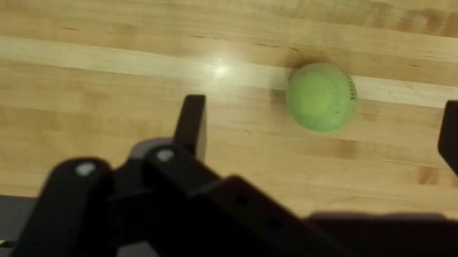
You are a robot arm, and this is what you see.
<question>How wide is the ball @ (x=320, y=97) where the fingers would close on it? [millimeters] Reply in plain English.</question>
<answer>64 mm wide.</answer>
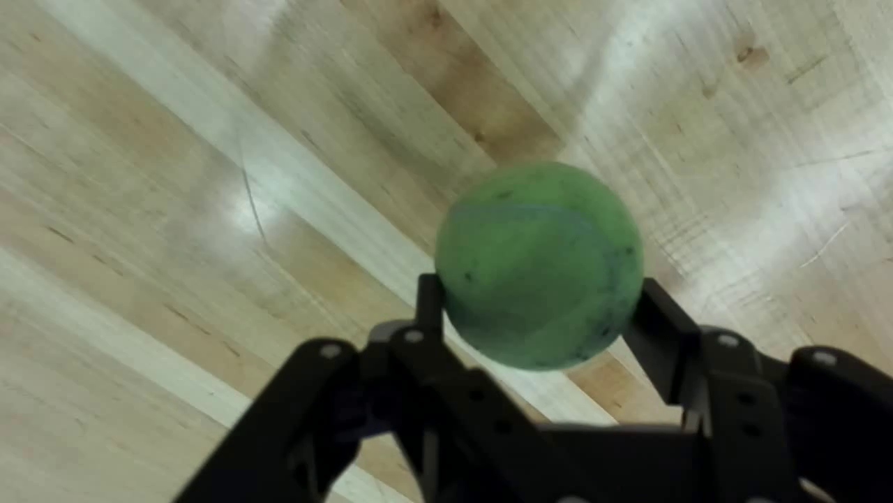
<question>How wide is the green ball @ (x=541, y=259) where the fingers would close on it? [millimeters] Reply in plain English.</question>
<answer>59 mm wide.</answer>
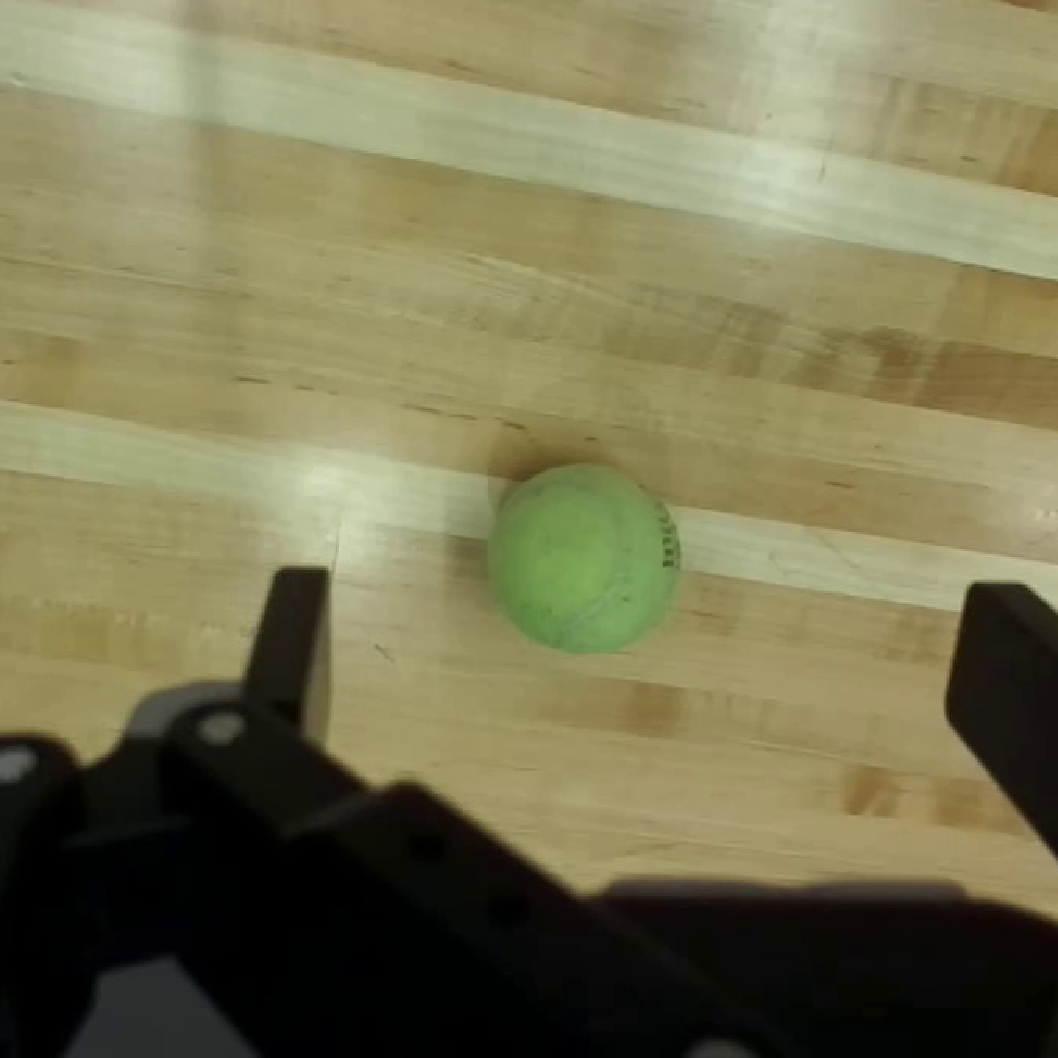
<question>How wide is the tennis ball @ (x=585, y=559) where the fingers would close on it? [millimeters] Reply in plain English.</question>
<answer>64 mm wide.</answer>
